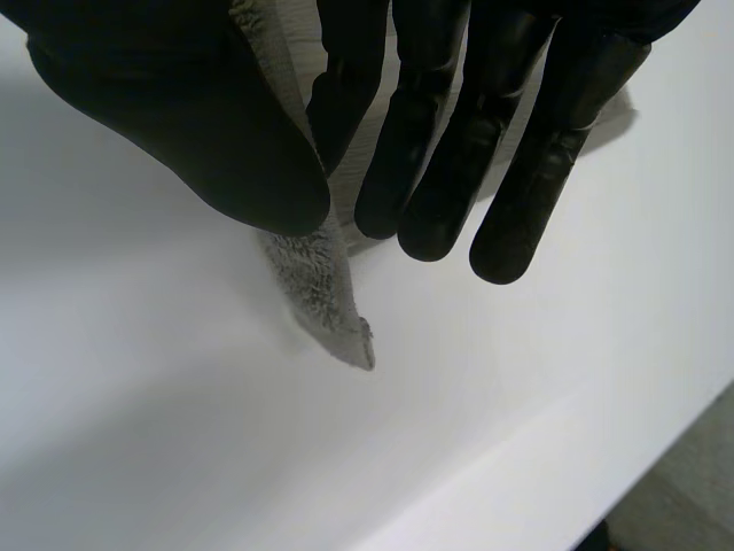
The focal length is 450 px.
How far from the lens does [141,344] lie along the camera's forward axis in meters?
0.210

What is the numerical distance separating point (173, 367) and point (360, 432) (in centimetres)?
11.5

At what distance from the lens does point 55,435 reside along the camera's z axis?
0.196m

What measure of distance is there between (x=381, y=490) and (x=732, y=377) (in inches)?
19.36

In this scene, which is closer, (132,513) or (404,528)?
(132,513)

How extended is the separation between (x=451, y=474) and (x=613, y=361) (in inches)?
7.64

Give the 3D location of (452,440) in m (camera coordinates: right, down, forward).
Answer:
(0.061, 0.114, 0.306)

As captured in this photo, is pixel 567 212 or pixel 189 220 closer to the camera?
pixel 189 220

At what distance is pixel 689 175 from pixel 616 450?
0.924 ft

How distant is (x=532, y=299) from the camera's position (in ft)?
1.130

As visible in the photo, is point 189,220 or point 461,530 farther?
point 461,530

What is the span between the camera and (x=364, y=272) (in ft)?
0.871

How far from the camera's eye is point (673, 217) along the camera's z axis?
1.433 feet

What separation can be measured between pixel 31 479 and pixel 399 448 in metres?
0.191

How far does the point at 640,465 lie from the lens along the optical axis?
426 mm

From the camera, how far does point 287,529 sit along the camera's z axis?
0.249 metres

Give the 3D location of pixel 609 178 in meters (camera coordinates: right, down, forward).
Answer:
(0.209, -0.079, 0.379)

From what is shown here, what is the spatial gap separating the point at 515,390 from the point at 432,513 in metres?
0.105

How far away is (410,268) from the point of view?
0.283 meters

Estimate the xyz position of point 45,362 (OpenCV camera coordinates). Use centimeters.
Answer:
(-13.7, 3.9, 19.3)

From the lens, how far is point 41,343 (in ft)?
0.628
